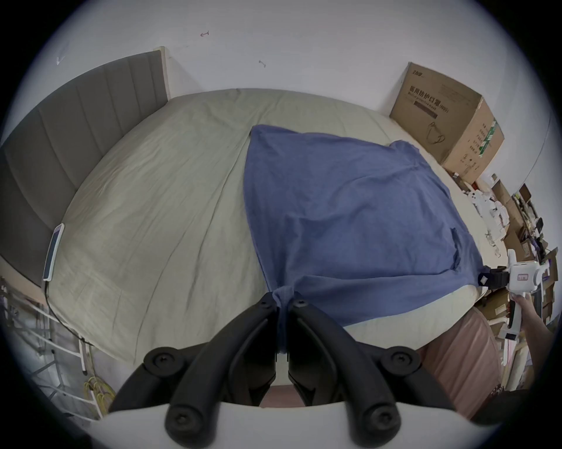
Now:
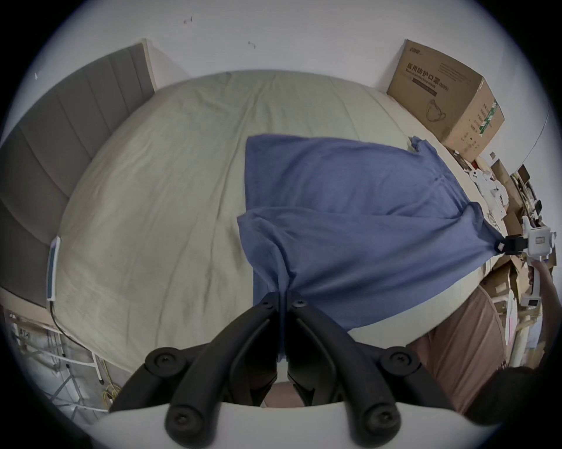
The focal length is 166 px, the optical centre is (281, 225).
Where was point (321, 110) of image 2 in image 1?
[321, 131]
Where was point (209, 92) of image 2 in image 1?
[218, 107]
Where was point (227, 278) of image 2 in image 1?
[213, 277]
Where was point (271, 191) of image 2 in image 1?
[263, 202]
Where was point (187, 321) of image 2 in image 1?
[170, 314]
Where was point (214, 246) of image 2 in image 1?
[204, 248]
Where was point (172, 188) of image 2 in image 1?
[173, 193]
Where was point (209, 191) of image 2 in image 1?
[206, 199]
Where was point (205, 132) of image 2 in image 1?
[209, 144]
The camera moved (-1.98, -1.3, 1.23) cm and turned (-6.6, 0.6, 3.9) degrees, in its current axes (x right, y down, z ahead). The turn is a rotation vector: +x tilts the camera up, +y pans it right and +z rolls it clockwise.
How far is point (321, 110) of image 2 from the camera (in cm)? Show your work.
In image 1: (321, 131)
Lens distortion: too large to triangulate
Depth ≈ 39.2 cm
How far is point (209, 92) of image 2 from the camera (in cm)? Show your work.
In image 1: (218, 107)
Lens distortion: too large to triangulate
Depth ≈ 44.5 cm
